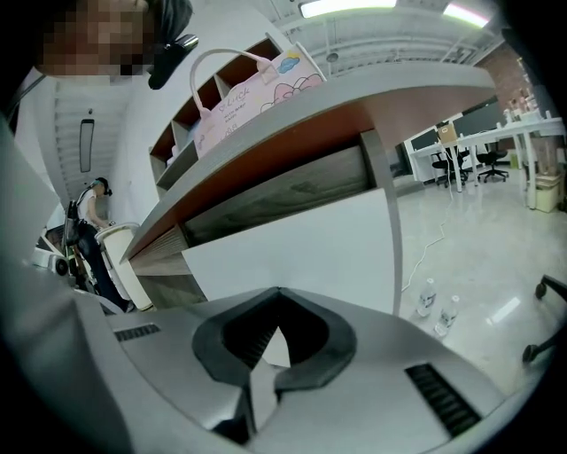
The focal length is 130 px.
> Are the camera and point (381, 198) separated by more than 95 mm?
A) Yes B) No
B
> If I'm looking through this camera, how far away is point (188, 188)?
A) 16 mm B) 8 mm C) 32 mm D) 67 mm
D
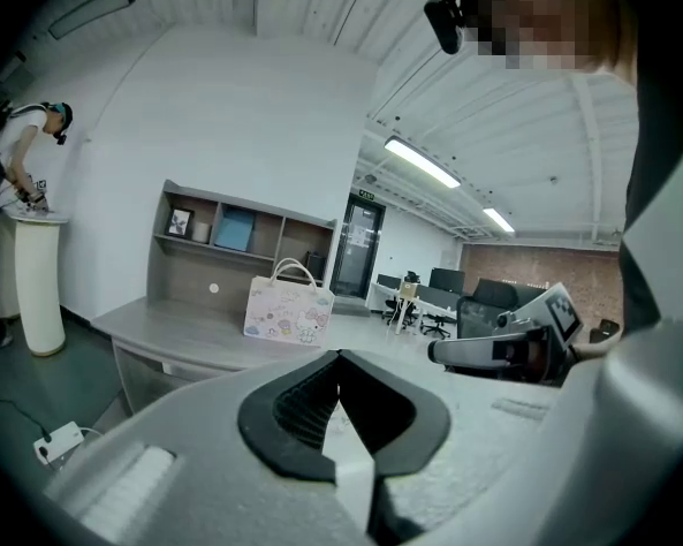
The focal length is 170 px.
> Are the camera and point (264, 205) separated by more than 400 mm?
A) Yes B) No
A
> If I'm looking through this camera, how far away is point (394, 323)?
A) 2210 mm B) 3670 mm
B
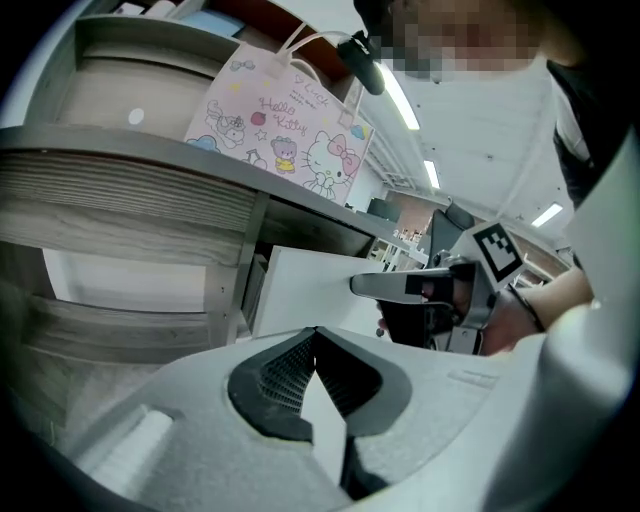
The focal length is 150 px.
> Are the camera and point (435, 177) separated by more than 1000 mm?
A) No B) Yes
B
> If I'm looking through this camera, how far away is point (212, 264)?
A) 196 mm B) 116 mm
B
